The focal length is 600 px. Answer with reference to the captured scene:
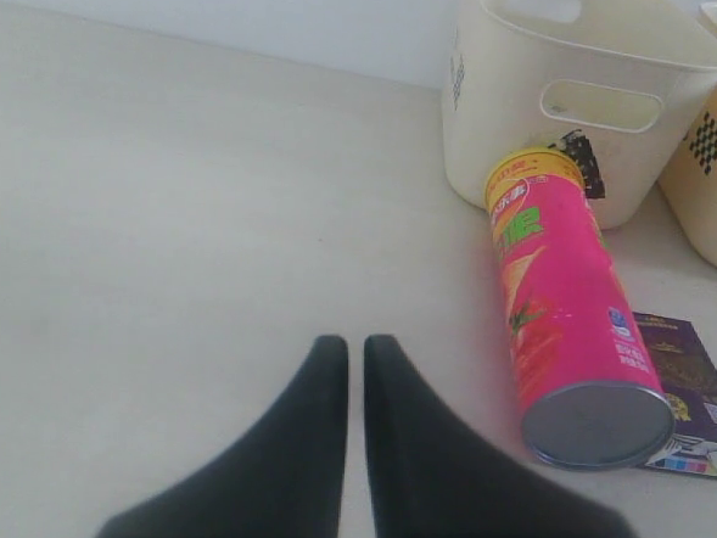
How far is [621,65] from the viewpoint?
0.371m

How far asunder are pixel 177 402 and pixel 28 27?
494 millimetres

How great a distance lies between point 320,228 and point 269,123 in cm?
15.5

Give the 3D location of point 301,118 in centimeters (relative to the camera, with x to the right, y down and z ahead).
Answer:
(-5.3, -13.9, 54.9)

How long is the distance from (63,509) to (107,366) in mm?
74

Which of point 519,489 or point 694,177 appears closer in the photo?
point 519,489

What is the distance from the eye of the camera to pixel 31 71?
0.533m

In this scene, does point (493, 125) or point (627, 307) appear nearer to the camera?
point (627, 307)

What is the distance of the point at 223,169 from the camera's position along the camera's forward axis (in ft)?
1.522

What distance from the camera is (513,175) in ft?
1.332

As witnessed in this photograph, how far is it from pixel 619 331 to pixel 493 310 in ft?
0.347

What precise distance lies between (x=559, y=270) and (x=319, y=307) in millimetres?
140

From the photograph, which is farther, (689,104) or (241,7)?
(241,7)

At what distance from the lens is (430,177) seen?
50.6 cm

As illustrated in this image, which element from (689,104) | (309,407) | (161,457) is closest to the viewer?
(309,407)

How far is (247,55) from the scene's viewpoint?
0.638 metres

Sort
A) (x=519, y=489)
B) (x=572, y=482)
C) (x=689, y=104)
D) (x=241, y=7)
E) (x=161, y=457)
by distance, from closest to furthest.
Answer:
1. (x=519, y=489)
2. (x=161, y=457)
3. (x=572, y=482)
4. (x=689, y=104)
5. (x=241, y=7)

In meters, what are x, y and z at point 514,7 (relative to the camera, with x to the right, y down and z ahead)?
(0.155, -0.259, 0.587)

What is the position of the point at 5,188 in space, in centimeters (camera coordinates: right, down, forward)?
(-23.7, -5.5, 40.4)

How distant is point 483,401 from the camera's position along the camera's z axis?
333 mm

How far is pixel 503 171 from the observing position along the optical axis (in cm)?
41.9

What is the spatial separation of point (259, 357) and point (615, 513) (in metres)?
0.193

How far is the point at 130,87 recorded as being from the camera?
1.775ft
